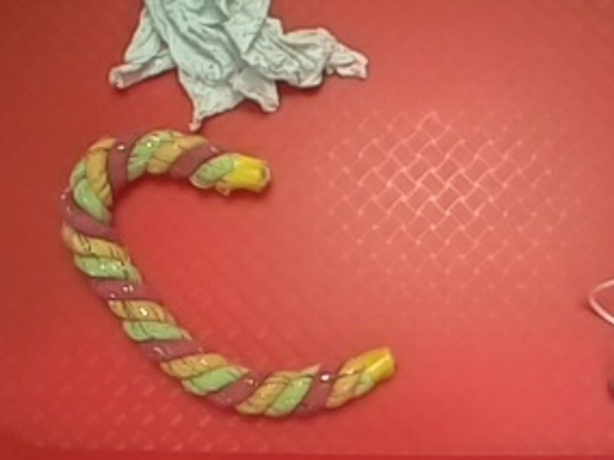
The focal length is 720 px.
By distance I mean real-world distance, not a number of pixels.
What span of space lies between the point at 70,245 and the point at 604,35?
23.0cm

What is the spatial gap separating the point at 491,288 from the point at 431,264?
26 mm

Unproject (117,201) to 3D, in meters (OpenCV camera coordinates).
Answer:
(-0.076, -0.011, 0.302)

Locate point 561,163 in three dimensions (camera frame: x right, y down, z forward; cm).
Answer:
(10.1, -2.8, 28.1)

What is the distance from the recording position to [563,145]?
0.282m

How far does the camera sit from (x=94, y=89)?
314 millimetres

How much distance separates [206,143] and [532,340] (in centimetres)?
15.0

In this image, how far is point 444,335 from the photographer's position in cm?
27.5

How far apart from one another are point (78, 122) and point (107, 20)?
0.044m

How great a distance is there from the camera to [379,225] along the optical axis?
0.286m

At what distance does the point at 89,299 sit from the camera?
0.297 meters

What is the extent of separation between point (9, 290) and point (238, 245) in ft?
0.312

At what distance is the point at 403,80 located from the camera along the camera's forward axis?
0.296 metres

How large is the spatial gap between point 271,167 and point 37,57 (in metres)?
0.110

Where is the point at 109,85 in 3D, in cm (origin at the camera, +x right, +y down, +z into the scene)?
(-8.0, -5.9, 31.3)

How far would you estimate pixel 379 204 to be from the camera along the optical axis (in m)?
0.288

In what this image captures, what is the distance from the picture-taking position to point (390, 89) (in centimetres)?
29.6

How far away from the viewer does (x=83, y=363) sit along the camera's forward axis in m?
0.293
